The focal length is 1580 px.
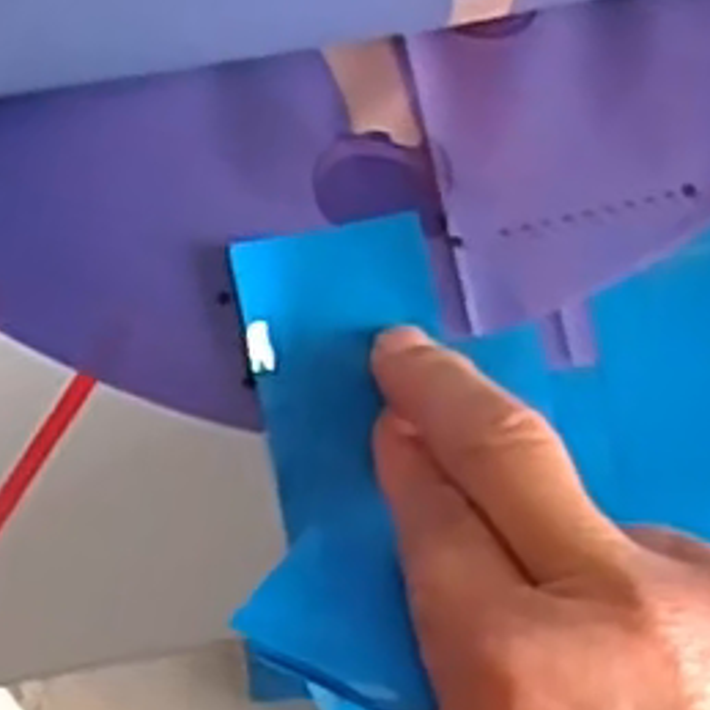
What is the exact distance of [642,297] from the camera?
1.095 ft

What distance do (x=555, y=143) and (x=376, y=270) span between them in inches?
1.81

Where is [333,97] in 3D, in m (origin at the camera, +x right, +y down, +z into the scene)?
(-0.004, -0.053, 0.333)

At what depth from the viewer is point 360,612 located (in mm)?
284

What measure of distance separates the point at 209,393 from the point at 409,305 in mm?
46

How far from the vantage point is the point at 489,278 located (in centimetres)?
33.3

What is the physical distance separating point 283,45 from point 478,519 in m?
0.106

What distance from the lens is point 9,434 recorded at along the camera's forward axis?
333mm

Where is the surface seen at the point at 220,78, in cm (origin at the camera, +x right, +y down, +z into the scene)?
(-2.8, -5.7, 33.3)

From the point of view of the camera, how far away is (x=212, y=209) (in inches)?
13.09

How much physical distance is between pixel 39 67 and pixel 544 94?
4.06 inches

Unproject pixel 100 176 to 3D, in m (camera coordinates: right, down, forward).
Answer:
(-0.052, -0.036, 0.332)

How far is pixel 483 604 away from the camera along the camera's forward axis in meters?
0.265

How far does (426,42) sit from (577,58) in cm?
3.2

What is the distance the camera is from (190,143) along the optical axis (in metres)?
0.332

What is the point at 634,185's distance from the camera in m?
0.334

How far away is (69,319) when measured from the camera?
0.333 meters
